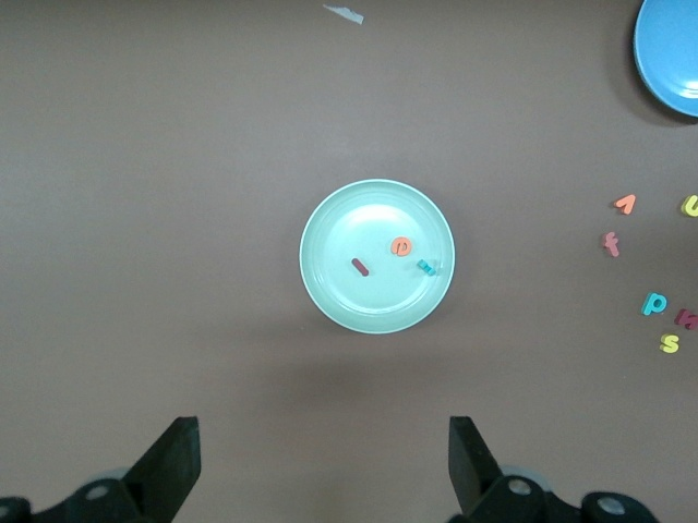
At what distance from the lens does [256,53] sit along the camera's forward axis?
53.7 cm

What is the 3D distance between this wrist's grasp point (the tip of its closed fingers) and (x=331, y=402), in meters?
0.436

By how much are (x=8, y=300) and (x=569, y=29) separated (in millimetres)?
823

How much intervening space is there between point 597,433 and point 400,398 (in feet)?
0.915

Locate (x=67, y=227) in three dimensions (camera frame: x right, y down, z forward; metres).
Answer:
(-0.382, -0.053, 0.560)

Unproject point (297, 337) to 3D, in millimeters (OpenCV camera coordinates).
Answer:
(-75, 96, 573)

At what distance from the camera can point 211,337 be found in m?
0.574

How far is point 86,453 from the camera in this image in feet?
1.940

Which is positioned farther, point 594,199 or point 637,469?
point 637,469

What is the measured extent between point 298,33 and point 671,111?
0.490 metres

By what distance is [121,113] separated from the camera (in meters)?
0.545

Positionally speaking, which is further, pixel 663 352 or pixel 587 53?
pixel 663 352

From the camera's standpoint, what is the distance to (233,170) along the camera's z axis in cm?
55.2

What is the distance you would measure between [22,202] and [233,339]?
335mm

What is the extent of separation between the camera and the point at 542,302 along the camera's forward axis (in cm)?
56.6

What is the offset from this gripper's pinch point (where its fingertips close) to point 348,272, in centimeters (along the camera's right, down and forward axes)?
(0.5, -5.4, 39.1)

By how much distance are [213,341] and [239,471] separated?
0.190m

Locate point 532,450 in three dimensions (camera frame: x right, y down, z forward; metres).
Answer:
(0.252, 0.257, 0.586)

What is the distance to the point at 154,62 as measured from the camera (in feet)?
1.767

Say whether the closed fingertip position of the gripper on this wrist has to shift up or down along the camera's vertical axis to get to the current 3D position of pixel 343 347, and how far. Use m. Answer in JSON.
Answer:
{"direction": "down", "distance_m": 0.047}

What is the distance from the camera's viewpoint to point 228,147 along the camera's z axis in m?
0.548

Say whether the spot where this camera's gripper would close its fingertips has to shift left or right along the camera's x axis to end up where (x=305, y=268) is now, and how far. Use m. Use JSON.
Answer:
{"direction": "left", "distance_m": 0.049}

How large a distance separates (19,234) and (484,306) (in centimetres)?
63.2

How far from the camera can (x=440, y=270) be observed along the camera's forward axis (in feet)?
1.787

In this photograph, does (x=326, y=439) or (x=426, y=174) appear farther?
(x=326, y=439)
